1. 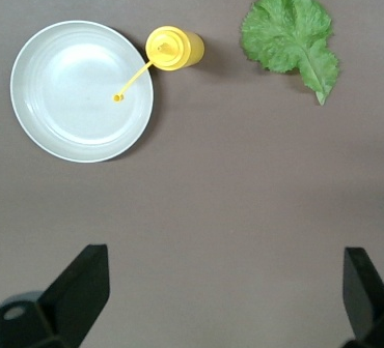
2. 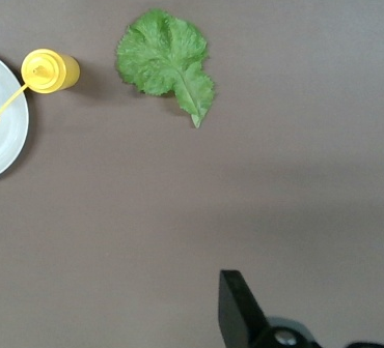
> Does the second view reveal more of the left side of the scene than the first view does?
no
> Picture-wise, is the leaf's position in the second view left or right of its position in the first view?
left
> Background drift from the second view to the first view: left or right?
right
